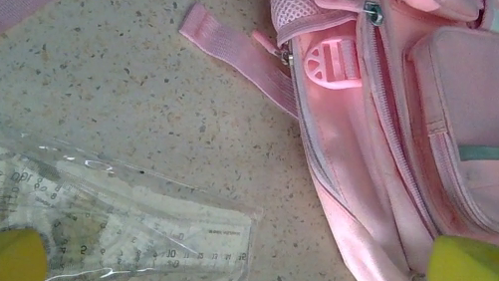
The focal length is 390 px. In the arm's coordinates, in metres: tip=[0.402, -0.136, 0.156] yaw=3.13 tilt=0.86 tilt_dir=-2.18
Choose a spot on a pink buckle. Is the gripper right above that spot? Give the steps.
Pink buckle: pixel (331, 63)
Going straight down, the gripper lands at: (92, 219)
Offset right in the picture ≈ 0.127 m
Offset up in the picture ≈ 0.096 m
Picture right, in the arm's axes = (cos(yaw), sin(yaw)) = (cos(3.13), sin(3.13)) = (-1.000, 0.012)
Picture up, in the arm's axes = (-sin(yaw), cos(yaw)) = (-0.012, -1.000)
Move = offset right * picture right + offset up * picture up = 0.127 * (-1.000, 0.012) + 0.096 * (-0.012, -1.000) = (-0.128, -0.094) m
Target = tip + move = (0.402, -0.136) + (-0.128, -0.094) = (0.274, -0.230) m
Distance to move = sqrt((-0.128)^2 + (-0.094)^2) = 0.159 m
Lined up (within 0.02 m)? 0.159 >= 0.02, so no
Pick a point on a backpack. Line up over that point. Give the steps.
Backpack: pixel (407, 60)
Going straight down, the gripper lands at: (92, 219)
Offset right in the picture ≈ 0.187 m
Offset up in the picture ≈ 0.106 m
Picture right, in the arm's axes = (cos(yaw), sin(yaw)) = (cos(3.13), sin(3.13)) = (-1.000, 0.012)
Picture up, in the arm's axes = (-sin(yaw), cos(yaw)) = (-0.012, -1.000)
Move = offset right * picture right + offset up * picture up = 0.187 * (-1.000, 0.012) + 0.106 * (-0.012, -1.000) = (-0.188, -0.104) m
Target = tip + move = (0.402, -0.136) + (-0.188, -0.104) = (0.214, -0.240) m
Distance to move = sqrt((-0.188)^2 + (-0.104)^2) = 0.215 m
Lined up to begin with (within 0.02 m)? 0.215 >= 0.02, so no
